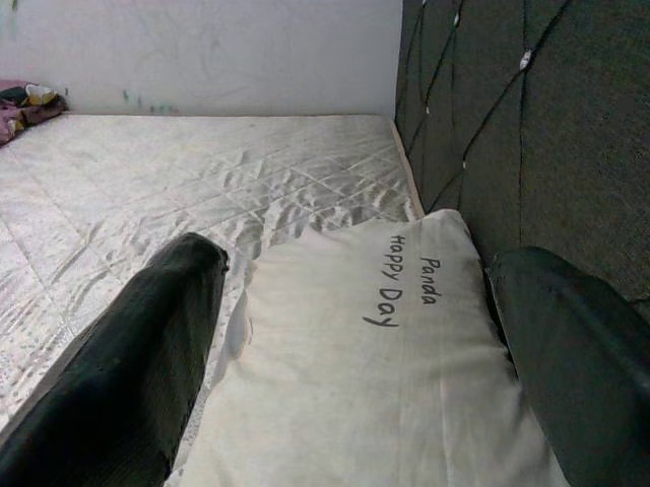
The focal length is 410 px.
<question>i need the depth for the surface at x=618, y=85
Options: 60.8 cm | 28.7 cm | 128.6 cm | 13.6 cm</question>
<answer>28.7 cm</answer>
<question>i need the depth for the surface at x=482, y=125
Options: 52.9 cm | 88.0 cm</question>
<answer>52.9 cm</answer>
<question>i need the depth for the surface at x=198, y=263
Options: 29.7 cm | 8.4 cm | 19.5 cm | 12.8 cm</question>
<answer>8.4 cm</answer>
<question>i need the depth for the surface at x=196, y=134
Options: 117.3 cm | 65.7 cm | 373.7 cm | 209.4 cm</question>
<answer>117.3 cm</answer>
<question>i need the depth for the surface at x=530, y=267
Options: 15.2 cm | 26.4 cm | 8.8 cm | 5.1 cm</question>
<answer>8.8 cm</answer>
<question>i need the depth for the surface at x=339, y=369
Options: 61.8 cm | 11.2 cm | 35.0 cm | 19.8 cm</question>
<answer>35.0 cm</answer>
